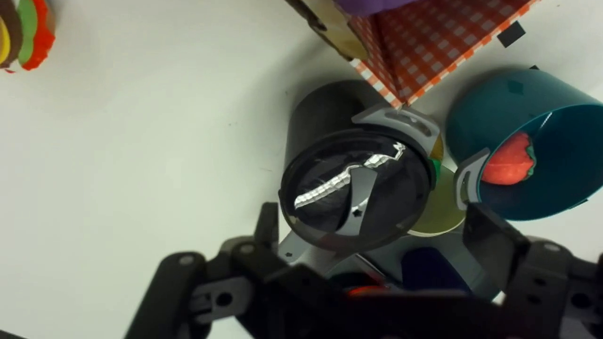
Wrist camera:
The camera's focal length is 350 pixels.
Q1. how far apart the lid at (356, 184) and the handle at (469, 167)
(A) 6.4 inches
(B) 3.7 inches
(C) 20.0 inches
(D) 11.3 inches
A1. B

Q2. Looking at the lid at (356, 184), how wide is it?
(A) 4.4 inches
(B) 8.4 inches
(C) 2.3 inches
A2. A

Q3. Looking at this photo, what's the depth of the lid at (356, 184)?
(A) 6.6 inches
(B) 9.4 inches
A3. B

